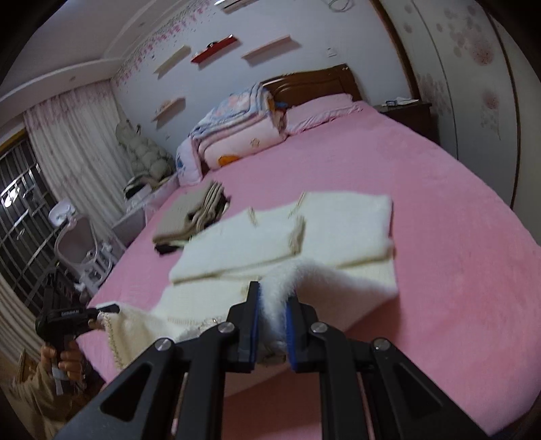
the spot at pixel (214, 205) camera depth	76 centimeters
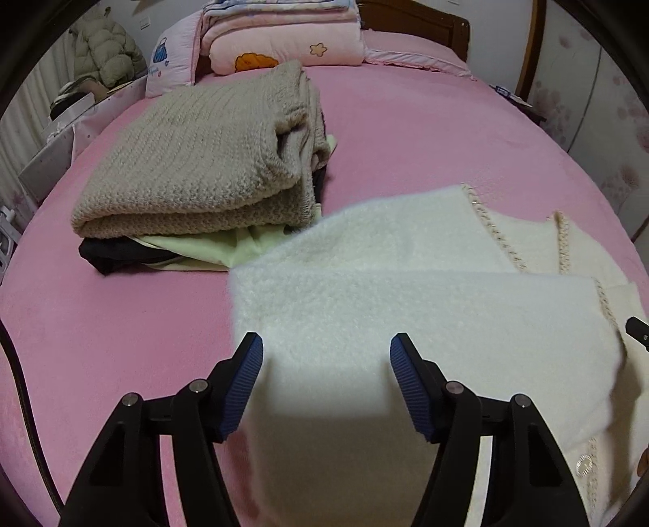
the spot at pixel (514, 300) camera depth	18 centimeters
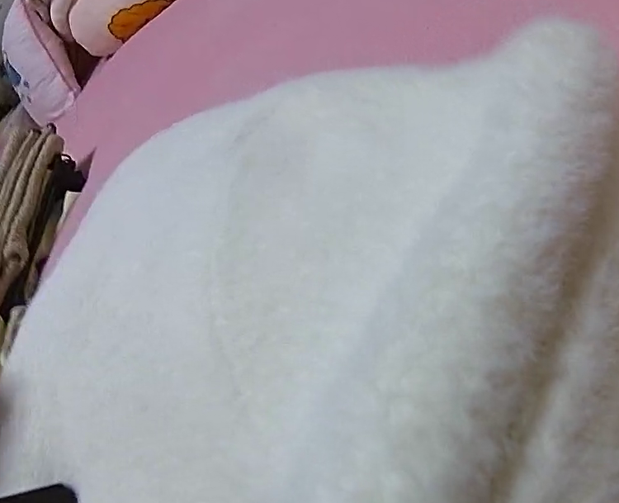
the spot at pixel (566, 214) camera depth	9 centimeters
